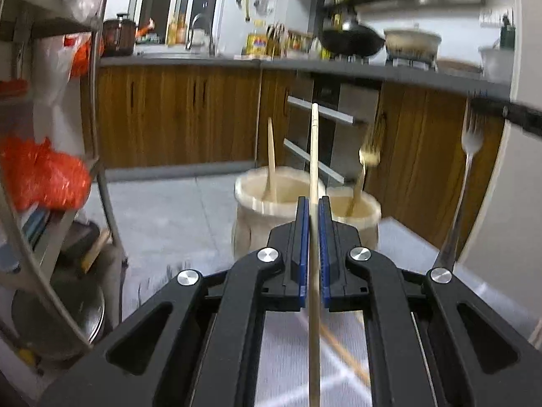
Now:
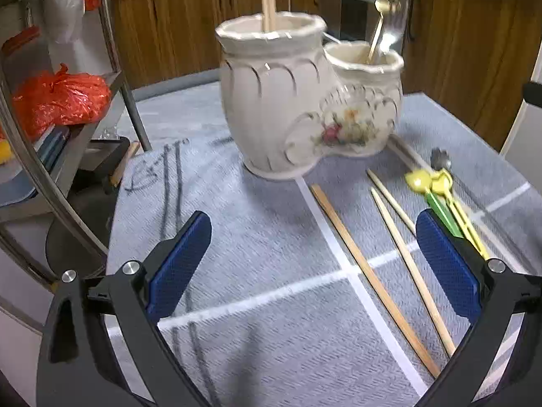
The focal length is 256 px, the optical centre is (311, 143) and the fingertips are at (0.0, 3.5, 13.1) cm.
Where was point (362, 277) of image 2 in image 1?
[357, 378]
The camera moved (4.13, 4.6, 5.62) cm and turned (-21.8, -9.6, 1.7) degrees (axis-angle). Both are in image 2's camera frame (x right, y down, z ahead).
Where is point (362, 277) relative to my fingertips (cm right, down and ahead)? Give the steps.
Match in image 1: (357, 378)
Lens distortion: too large to triangulate
Depth ≈ 16.0 cm
Right of the camera ≈ 3.6 cm
Down from the camera ≈ 9.4 cm
From the fingertips = (right, down, depth) − fingertips = (3.6, 9.4, 16.0) − (0.0, 3.5, 13.1) = (3.6, 5.9, 2.9) cm
Between the fingers? no
